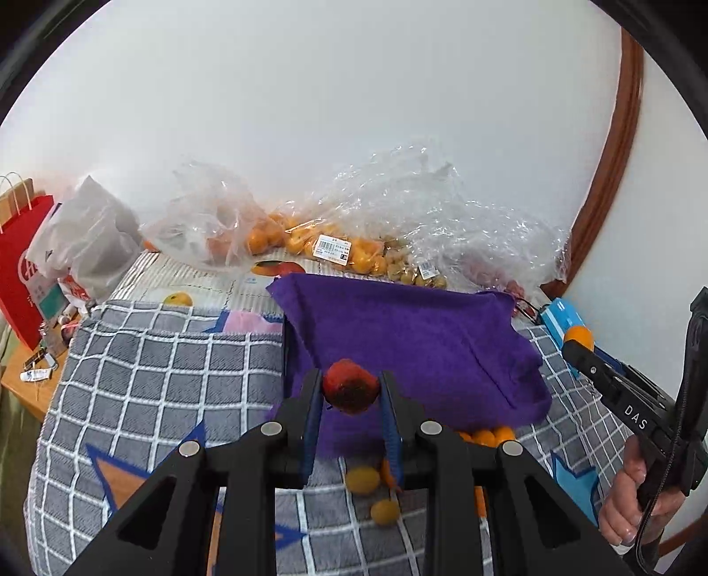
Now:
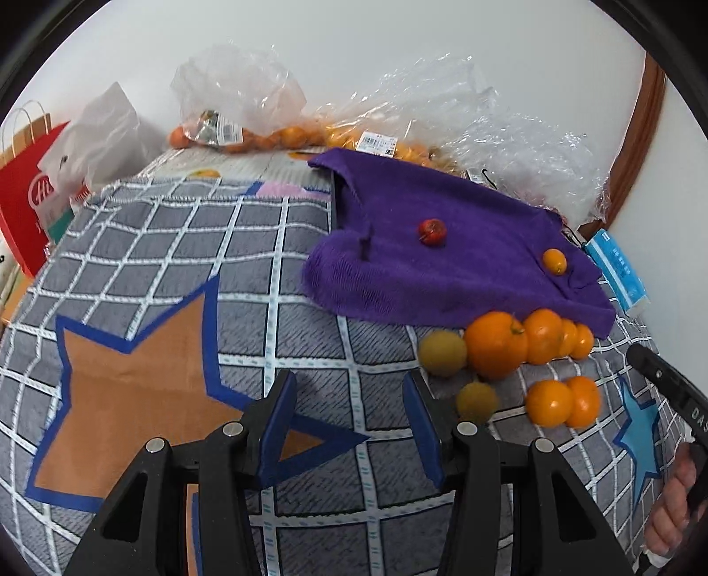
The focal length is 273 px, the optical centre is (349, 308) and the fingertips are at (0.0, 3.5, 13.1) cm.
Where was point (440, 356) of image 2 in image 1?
[358, 484]
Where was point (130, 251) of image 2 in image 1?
[130, 388]
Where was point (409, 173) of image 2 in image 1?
[357, 291]
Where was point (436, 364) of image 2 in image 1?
[358, 488]
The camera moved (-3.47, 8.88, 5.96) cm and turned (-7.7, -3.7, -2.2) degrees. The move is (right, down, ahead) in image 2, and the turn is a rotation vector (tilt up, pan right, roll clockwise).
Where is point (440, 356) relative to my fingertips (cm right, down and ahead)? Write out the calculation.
In image 1: (358, 484)
Lens distortion: too large to triangulate
Depth by eye ≈ 14.0 cm
Right of the camera ≈ 4.9 cm
Down from the camera ≈ 2.6 cm
Offset = (right, down, depth) − fingertips = (4.9, 2.6, 14.0) − (0.0, 3.5, 13.1) = (4.9, -0.9, 0.9) cm
Between the fingers? maybe
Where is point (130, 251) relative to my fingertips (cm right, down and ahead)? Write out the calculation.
In image 1: (130, 388)
Lens distortion: too large to triangulate
Depth by eye ≈ 15.9 cm
Right of the camera ≈ -17.3 cm
Down from the camera ≈ -4.4 cm
Offset = (right, down, depth) − fingertips = (-17.3, -4.4, 15.9) − (0.0, 3.5, 13.1) = (-17.3, -7.9, 2.8) cm
Between the fingers? no
